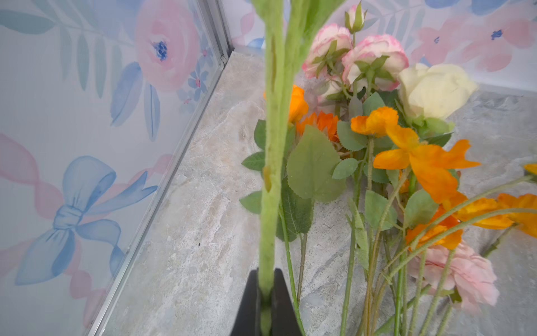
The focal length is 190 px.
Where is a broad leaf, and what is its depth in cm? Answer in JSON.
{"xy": [314, 160], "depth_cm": 22.1}
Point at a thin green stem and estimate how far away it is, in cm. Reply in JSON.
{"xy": [452, 252], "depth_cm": 18.8}
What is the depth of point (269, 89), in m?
0.066
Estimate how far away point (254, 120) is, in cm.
33.1
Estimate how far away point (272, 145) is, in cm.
7.0
